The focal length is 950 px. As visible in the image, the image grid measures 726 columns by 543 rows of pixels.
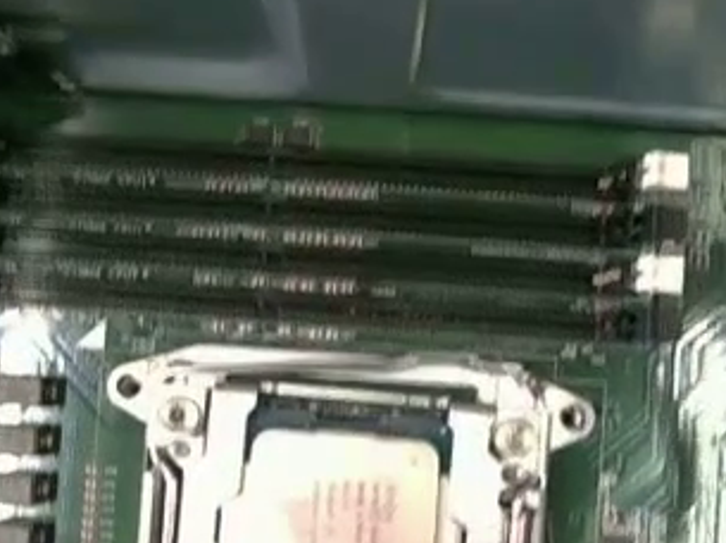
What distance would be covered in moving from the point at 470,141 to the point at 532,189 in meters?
0.017

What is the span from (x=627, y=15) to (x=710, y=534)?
0.107 meters

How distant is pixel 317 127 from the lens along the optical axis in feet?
0.680

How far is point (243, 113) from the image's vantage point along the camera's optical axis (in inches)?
8.20

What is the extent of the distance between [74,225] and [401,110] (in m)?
0.074

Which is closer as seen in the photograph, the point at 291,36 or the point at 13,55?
the point at 291,36

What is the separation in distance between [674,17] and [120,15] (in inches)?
3.85

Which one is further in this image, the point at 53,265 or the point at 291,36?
the point at 53,265

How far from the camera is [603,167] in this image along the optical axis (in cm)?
20.3

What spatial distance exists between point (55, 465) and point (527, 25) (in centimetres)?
12.8

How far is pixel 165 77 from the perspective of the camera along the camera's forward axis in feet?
0.674

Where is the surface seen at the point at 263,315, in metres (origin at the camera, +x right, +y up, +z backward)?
(-0.021, -0.010, -0.200)

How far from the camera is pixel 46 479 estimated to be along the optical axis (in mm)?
195

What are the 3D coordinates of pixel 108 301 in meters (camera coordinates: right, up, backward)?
(-0.054, -0.007, -0.201)

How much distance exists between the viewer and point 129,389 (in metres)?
0.201

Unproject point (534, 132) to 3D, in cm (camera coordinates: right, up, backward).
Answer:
(3.6, 2.9, -20.5)

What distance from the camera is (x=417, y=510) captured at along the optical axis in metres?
0.188

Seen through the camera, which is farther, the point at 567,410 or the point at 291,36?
the point at 567,410

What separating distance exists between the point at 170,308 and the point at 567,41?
9.6 cm

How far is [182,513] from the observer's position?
19.0cm

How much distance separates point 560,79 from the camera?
0.190 meters
